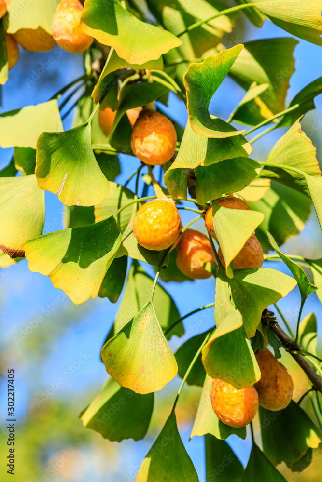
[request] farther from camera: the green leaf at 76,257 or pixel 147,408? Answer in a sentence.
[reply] Between pixel 147,408 and the green leaf at 76,257, the one that lies farther from the camera is pixel 147,408.
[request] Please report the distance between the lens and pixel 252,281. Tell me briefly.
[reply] The camera's distance to pixel 252,281 comes out to 0.214 m.
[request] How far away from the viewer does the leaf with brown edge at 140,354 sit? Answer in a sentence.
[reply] The scene depth at the leaf with brown edge at 140,354 is 0.214 m.
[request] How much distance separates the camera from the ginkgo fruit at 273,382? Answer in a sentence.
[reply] As far as I can tell, the ginkgo fruit at 273,382 is 0.245 m from the camera.
